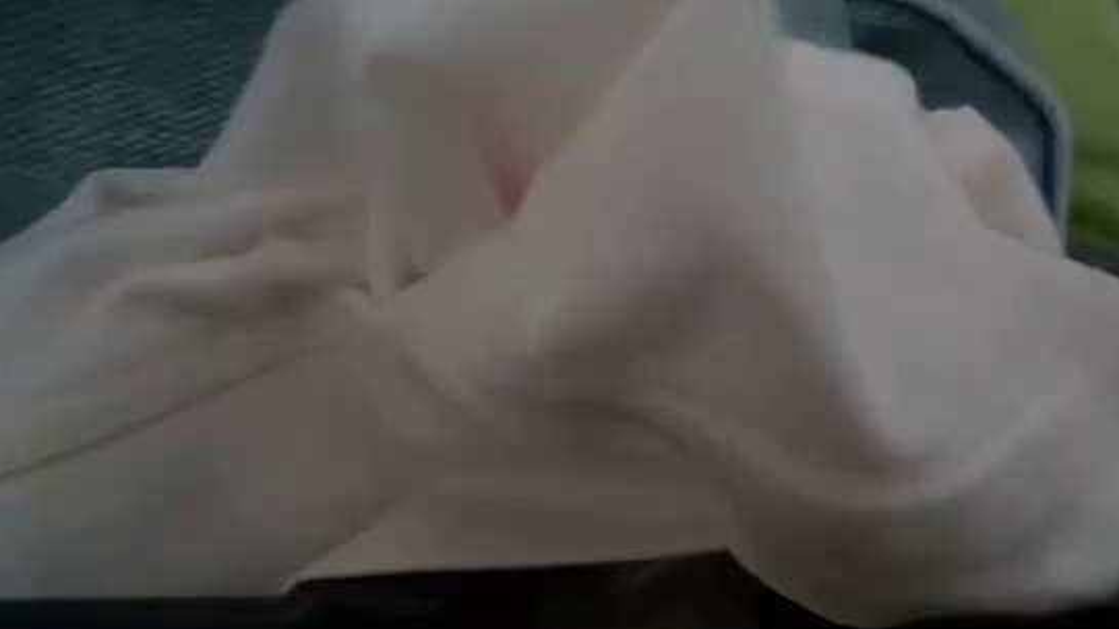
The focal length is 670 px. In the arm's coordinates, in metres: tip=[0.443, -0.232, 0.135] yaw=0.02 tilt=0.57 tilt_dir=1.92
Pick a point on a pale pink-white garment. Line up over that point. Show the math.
Pale pink-white garment: at (582, 338)
Where the gripper would land: (628, 454)
Gap right in the picture ≈ 0.000 m
Gap up in the picture ≈ 0.012 m
Picture right, in the arm's axes = (cos(yaw), sin(yaw)) = (cos(0.02), sin(0.02)) = (1.000, 0.020)
Picture up, in the arm's axes = (-sin(yaw), cos(yaw)) = (-0.020, 1.000)
Move = gap right × picture right + gap up × picture up = 0.000 × (1.000, 0.020) + 0.012 × (-0.020, 1.000) = (0.000, 0.012) m
Target = tip + move = (0.443, -0.232) + (0.000, 0.012) = (0.443, -0.220) m
Length of the move = √(0.000² + 0.012²) = 0.012 m
Already lined up (within 0.02 m)? 0.012 < 0.02, so yes
